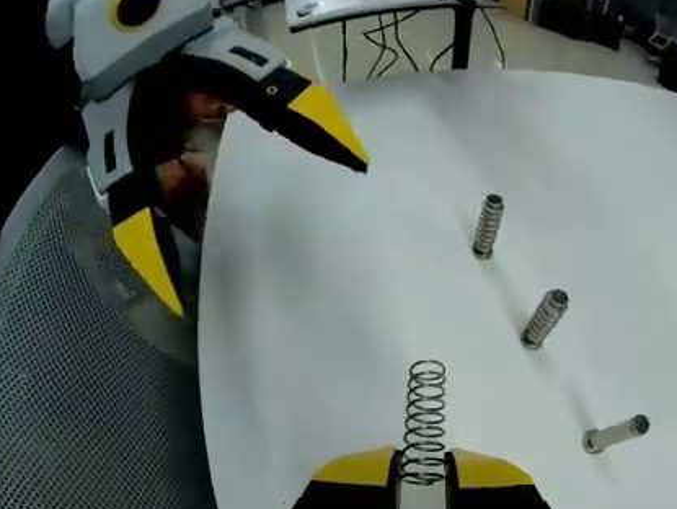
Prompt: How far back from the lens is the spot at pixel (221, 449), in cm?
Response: 19.9

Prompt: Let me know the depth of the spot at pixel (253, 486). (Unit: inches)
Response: 7.1

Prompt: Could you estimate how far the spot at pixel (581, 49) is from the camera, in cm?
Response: 273.3

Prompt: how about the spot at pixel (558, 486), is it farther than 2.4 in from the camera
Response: yes

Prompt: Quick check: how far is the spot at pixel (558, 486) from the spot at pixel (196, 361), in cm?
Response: 28.8

